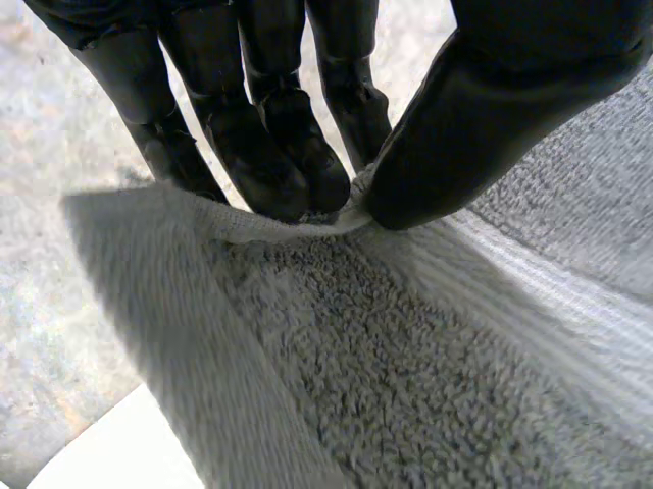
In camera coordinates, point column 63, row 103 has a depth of 464 mm.
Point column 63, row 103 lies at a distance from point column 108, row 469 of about 404 mm.
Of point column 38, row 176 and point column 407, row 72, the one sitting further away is point column 407, row 72.
